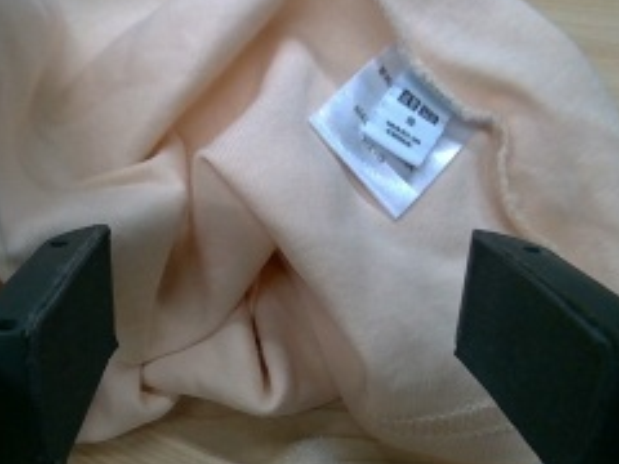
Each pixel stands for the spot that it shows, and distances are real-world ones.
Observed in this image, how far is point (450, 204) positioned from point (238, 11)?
68 mm

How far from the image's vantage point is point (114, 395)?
5.44 inches

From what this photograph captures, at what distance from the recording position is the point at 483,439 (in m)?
0.127

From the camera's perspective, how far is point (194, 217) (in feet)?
0.417

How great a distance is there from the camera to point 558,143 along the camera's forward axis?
0.448ft

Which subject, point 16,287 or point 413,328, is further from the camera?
point 413,328

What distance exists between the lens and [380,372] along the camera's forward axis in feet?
0.385

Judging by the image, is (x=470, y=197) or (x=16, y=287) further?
(x=470, y=197)

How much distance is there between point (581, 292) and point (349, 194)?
57 mm

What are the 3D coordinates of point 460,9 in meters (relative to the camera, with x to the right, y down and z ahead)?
(0.035, -0.053, 0.138)

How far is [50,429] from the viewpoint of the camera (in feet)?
0.221

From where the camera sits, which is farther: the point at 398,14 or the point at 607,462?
the point at 398,14

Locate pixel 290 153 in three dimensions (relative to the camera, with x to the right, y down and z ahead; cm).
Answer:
(-0.4, -1.7, 12.1)

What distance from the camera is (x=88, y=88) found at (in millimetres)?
141

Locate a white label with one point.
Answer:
[393,132]

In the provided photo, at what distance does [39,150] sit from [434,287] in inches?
3.84

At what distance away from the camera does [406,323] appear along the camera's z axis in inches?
4.75

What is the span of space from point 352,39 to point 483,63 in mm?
31
